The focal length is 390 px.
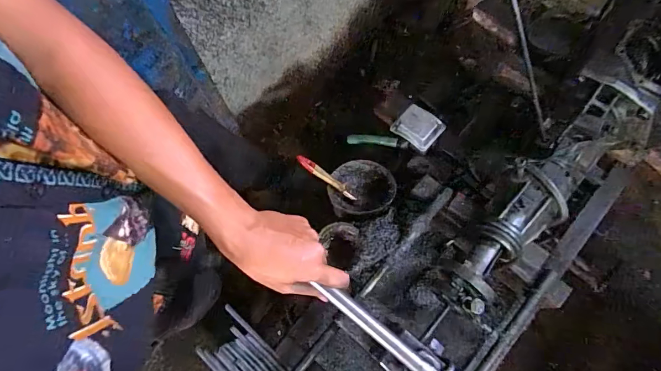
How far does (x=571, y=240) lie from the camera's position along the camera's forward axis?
0.73 m

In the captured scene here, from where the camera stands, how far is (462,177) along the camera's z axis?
0.72 meters

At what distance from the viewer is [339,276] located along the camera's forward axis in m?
0.43

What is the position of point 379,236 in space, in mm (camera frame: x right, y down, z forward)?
(83, 85, 652)

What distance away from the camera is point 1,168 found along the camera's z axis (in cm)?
23.3

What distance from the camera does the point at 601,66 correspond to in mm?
633

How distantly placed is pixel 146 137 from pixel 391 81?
1.17 metres

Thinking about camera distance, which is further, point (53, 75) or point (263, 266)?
point (263, 266)

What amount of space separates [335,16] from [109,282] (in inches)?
46.64

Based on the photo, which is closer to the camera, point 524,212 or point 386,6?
point 524,212

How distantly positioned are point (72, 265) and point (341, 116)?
1.16 metres

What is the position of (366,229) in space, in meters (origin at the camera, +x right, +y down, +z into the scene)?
(0.062, 0.075, 0.669)

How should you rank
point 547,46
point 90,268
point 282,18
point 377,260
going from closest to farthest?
point 90,268, point 377,260, point 547,46, point 282,18

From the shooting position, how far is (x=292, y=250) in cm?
41.1

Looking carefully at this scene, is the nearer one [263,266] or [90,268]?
[90,268]

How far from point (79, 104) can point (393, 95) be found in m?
1.18

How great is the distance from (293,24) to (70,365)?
1.10 metres

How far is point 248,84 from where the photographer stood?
47.85 inches

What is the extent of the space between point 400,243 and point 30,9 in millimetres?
535

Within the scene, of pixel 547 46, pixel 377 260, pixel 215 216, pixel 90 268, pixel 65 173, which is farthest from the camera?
pixel 547 46

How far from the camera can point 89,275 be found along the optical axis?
1.031 feet

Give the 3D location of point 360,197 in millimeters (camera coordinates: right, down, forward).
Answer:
(58, 24, 767)

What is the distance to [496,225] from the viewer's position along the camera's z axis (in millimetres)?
584
